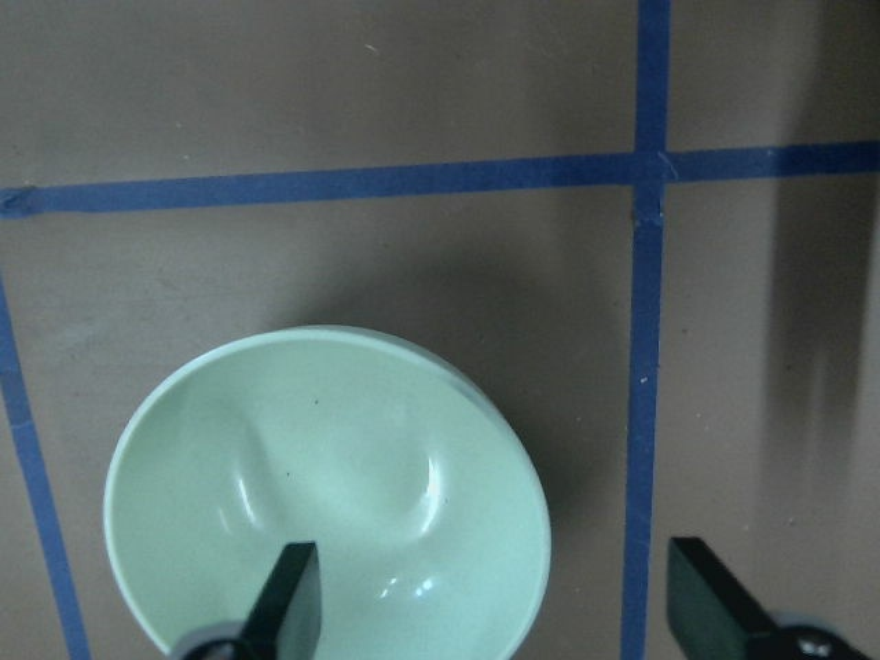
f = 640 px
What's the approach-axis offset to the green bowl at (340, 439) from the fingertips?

7.9cm.

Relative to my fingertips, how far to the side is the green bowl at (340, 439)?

5.0cm left.

